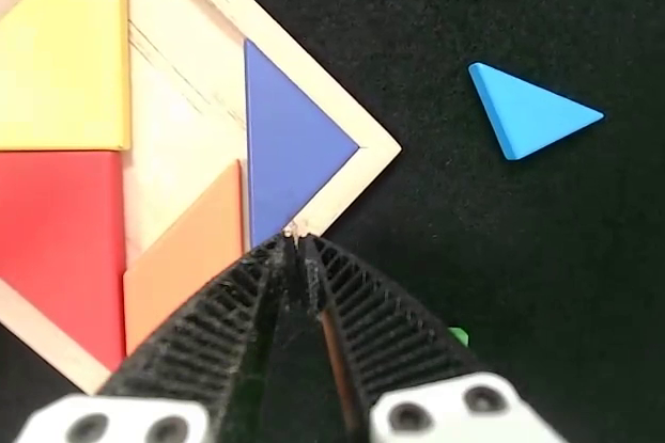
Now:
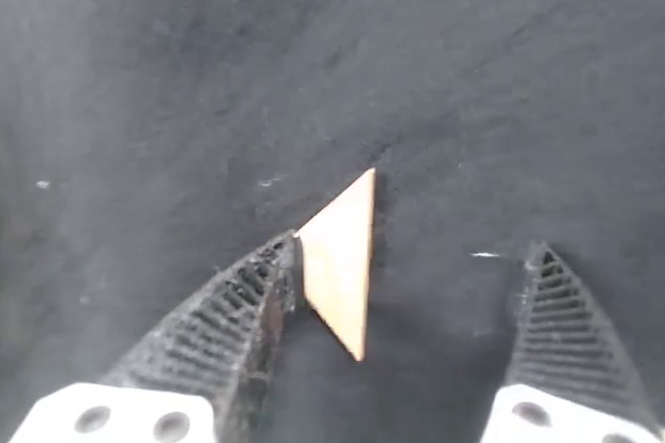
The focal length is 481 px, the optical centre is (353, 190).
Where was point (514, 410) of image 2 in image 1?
on the gripper
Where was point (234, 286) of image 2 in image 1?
on the gripper
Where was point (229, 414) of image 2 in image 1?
on the gripper
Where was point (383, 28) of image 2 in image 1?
out of view
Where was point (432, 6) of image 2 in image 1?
out of view
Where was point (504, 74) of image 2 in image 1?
out of view
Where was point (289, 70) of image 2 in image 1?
out of view
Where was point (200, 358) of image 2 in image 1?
moved
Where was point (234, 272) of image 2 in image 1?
on the gripper
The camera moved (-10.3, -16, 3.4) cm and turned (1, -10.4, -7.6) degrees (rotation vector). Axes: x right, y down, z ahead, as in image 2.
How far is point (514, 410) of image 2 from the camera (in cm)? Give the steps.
Match in image 1: it moves with the camera, so can't triangulate
Depth by eye ≈ 7.5 cm
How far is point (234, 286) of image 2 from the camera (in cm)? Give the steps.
Match in image 1: it moves with the camera, so can't triangulate
Depth by eye ≈ 10.3 cm
